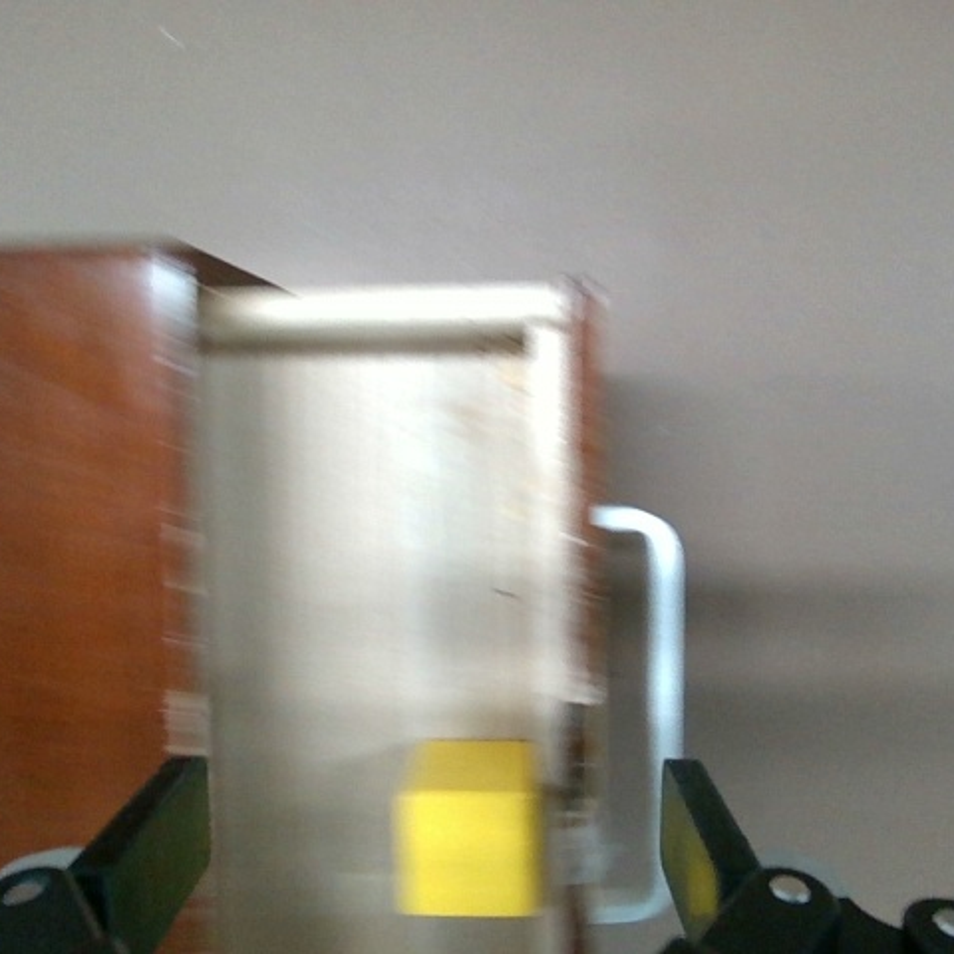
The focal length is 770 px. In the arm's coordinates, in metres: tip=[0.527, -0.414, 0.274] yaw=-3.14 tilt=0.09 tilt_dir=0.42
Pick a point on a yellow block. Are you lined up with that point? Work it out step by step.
Yellow block: at (468, 803)
Spot straight below the gripper: (489, 591)
Offset right in the image ≈ -0.005 m
Offset up in the image ≈ -0.067 m
Image right, in the arm's axes = (cos(yaw), sin(yaw)) = (cos(-3.14), sin(-3.14)) = (-1.000, -0.002)
Image up, in the arm's axes = (-sin(yaw), cos(yaw)) = (0.002, -1.000)
Move = offset right × image right + offset up × image up = -0.005 × (-1.000, -0.002) + (-0.067) × (0.002, -1.000) = (0.005, 0.067) m
New position = tip + move = (0.527, -0.414) + (0.005, 0.067) = (0.532, -0.347) m
Distance to move = √(0.005² + 0.067²) = 0.067 m
Lined up (within 0.02 m)? 0.067 ≥ 0.02, so no
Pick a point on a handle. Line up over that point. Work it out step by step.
Handle: at (662, 710)
Spot straight below the gripper: (489, 591)
Offset right in the image ≈ 0.090 m
Offset up in the image ≈ -0.103 m
Image right, in the arm's axes = (cos(yaw), sin(yaw)) = (cos(-3.14), sin(-3.14)) = (-1.000, -0.002)
Image up, in the arm's axes = (-sin(yaw), cos(yaw)) = (0.002, -1.000)
Move = offset right × image right + offset up × image up = 0.090 × (-1.000, -0.002) + (-0.103) × (0.002, -1.000) = (-0.090, 0.103) m
New position = tip + move = (0.527, -0.414) + (-0.090, 0.103) = (0.437, -0.311) m
Distance to move = √((-0.090)² + 0.103²) = 0.137 m
Lined up before moving (within 0.02 m)? 0.137 ≥ 0.02, so no
